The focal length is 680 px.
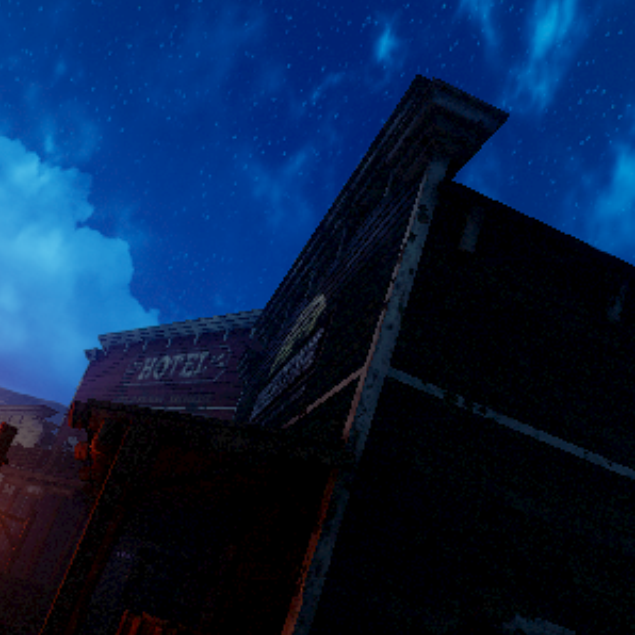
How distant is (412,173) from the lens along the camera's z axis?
26.3 ft

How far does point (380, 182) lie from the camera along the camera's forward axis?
9.62 m

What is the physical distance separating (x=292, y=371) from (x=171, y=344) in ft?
64.5

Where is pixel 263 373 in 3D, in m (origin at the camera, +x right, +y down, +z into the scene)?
(-1.18, 1.21, 14.15)

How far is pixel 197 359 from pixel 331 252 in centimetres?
1676

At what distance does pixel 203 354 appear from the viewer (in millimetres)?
27165

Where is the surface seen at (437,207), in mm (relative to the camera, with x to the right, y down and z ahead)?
(1234, -1131, 7340)

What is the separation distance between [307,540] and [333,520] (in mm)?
419

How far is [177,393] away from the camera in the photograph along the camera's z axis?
26937mm

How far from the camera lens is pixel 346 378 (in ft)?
23.7

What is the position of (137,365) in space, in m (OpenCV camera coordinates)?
(-8.29, 2.23, 30.51)

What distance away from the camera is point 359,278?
8.78m

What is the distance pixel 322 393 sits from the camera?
8.04 m

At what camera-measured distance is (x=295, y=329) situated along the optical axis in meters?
12.3

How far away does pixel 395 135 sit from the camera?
8.22 m
